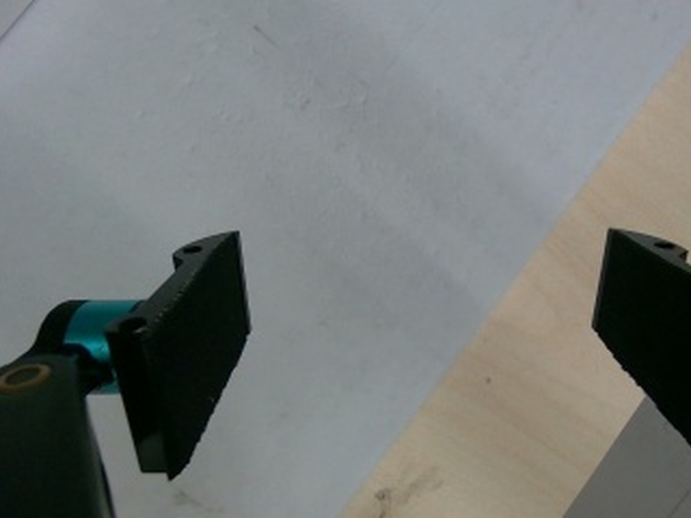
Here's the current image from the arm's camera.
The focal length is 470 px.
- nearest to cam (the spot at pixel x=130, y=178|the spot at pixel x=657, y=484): spot at pixel x=130, y=178
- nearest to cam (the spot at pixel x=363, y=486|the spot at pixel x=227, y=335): spot at pixel x=227, y=335
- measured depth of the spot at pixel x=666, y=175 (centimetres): 27.7
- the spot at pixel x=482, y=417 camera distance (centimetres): 26.8
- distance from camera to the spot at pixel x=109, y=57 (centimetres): 24.1
